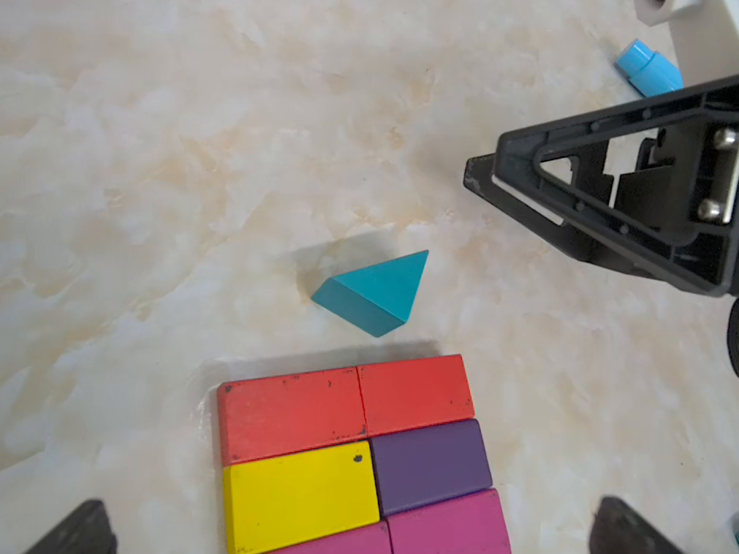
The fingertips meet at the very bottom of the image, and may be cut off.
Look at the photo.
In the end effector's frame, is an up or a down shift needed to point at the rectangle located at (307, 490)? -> down
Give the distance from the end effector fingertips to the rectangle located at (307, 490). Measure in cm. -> 10.8 cm
